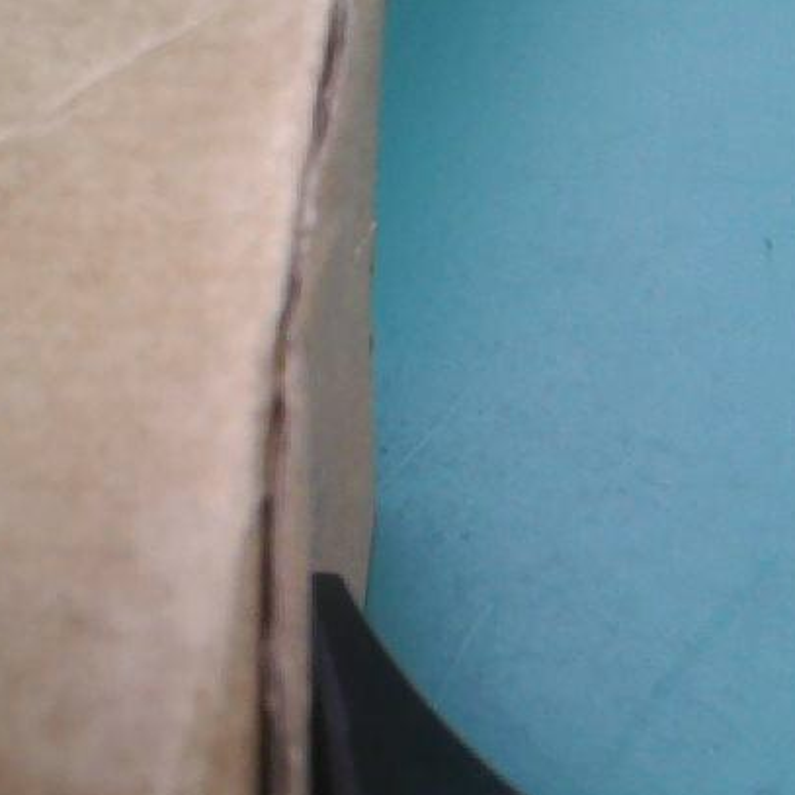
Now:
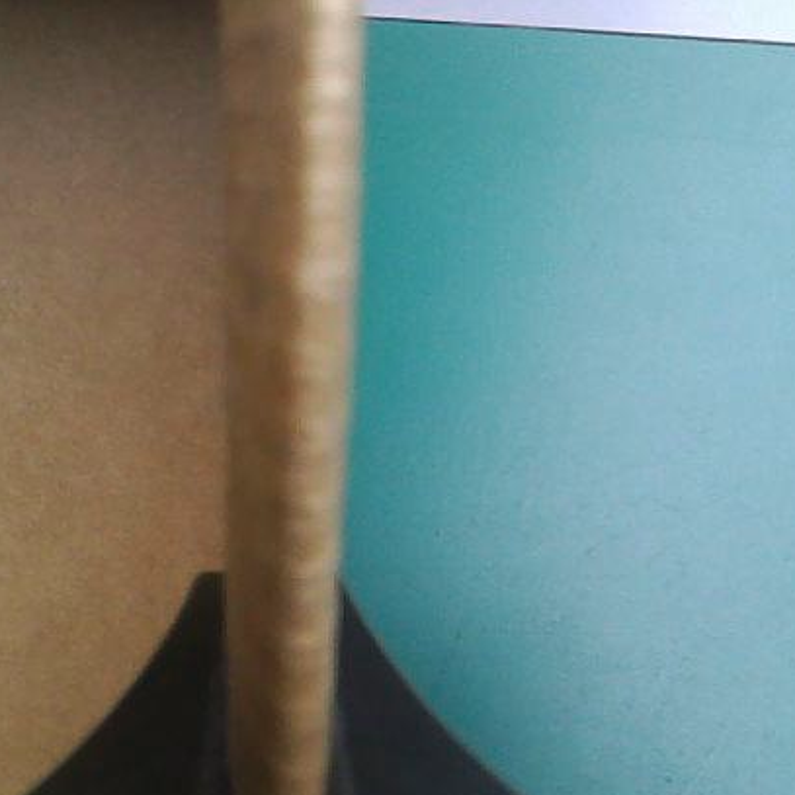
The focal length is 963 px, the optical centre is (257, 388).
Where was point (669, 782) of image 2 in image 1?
[384, 453]
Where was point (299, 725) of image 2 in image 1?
moved
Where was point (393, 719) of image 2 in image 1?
on the gripper
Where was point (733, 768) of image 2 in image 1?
[461, 441]
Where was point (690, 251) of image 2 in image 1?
out of view
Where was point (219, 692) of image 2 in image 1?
on the gripper
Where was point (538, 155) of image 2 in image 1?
out of view
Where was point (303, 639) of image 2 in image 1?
moved
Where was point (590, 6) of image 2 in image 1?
out of view
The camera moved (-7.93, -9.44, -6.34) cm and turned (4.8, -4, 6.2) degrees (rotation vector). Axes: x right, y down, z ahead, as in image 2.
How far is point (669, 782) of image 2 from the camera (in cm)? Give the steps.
Match in image 1: (384, 453)
Lens distortion: small
With the camera's turn undone = (384, 453) rotated by (-4.8, 4, -6.2) degrees = (465, 518)
Parallax in y = 518 - 782 = -264 px
Pixels from centre = 518 - 388 = 130 px
Depth = (focal length * move down - pixels from centre * move ahead) / parallax = (963 * (-9.44) - 130 * (-6.34)) / (-264) = (-9090.72 - (-824.2)) / (-264) = -8266.52 / (-264) = 31.3 cm
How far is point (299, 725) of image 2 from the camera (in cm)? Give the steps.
Match in image 1: it moved, so can't triangulate
Estimated depth ≈ 7.0 cm
